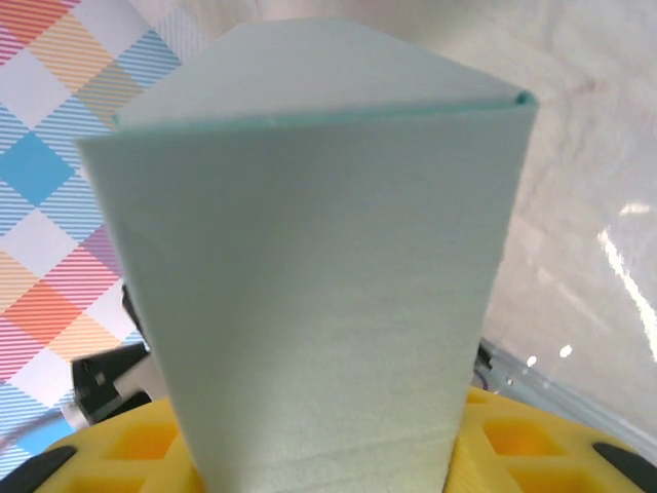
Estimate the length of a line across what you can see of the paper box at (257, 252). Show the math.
Actual size ≈ 4.7 cm
Endpoints: (104, 216), (485, 306)
Apparent size = √((485 − 104)² + (306 − 216)²) = 391 px
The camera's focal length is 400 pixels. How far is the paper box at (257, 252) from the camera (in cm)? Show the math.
Distance = focal length × actual size / apparent size = 400 × 4.7 / 391 = 4.8 cm
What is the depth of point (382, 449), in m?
0.06
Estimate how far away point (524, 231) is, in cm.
20.5
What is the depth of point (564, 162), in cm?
14.7
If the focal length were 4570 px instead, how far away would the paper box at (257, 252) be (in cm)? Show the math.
Distance = focal length × actual size / apparent size = 4570 × 4.7 / 391 = 54.9 cm
